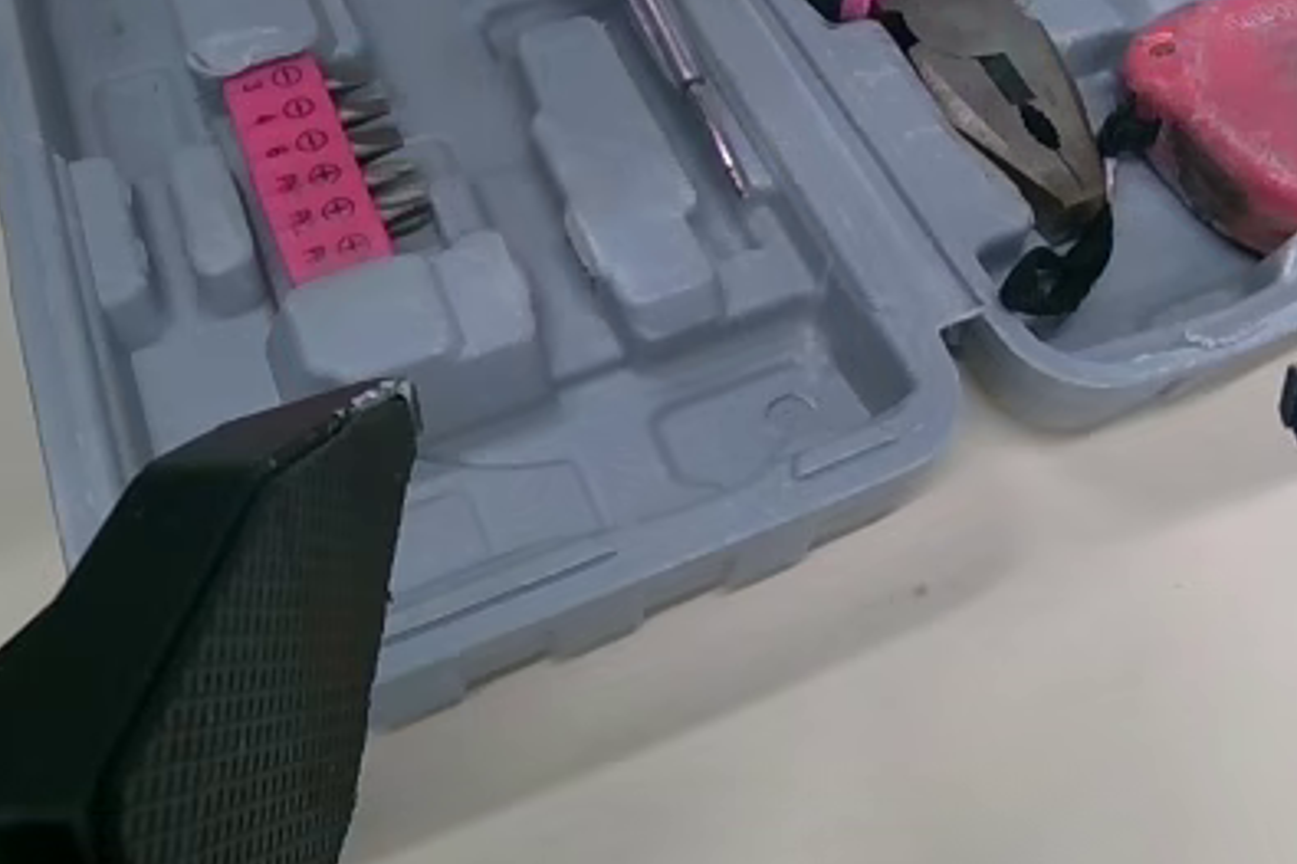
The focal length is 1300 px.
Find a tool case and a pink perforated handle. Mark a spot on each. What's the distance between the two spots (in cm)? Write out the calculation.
Tool case: pixel (674, 372), depth: about 19.1 cm
Pink perforated handle: pixel (316, 205), depth: about 19.5 cm
Gap in the image plane: about 6.0 cm
Depth gap = 19.5 - 19.1 = 0.4 cm
Total distance = sqrt(gap in the image plane^2 + depth gap^2) = sqrt(6.0^2 + 0.4^2) = 6.0 cm
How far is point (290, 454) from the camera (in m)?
0.079
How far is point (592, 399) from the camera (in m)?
0.187
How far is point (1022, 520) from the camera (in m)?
0.189
